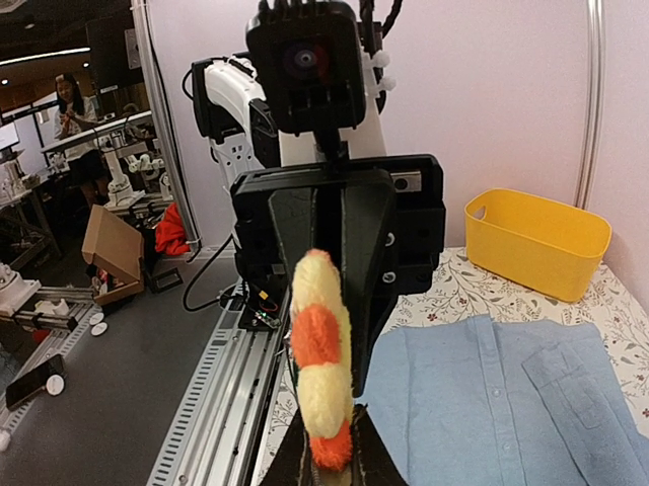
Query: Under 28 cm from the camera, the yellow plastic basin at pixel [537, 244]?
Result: no
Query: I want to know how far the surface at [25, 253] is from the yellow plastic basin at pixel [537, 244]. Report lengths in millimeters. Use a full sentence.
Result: The straight-line distance between the surface at [25, 253] and the yellow plastic basin at pixel [537, 244] is 3877 mm.
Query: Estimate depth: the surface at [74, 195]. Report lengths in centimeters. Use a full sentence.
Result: In camera coordinates, the surface at [74, 195] has a depth of 319.0 cm.
